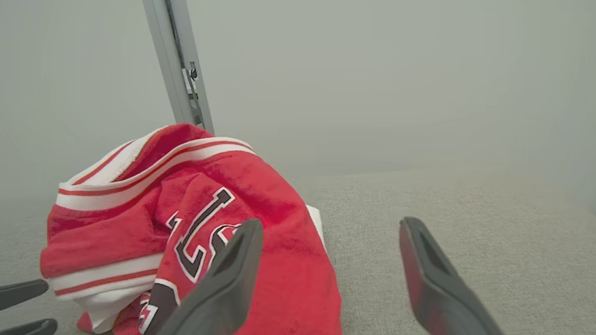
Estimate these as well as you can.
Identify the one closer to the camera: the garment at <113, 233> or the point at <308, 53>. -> The garment at <113, 233>
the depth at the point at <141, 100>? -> 28.9 inches
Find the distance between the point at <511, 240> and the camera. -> 12.0 inches
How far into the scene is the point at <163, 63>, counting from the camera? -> 27.9 inches
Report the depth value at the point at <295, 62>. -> 27.4 inches
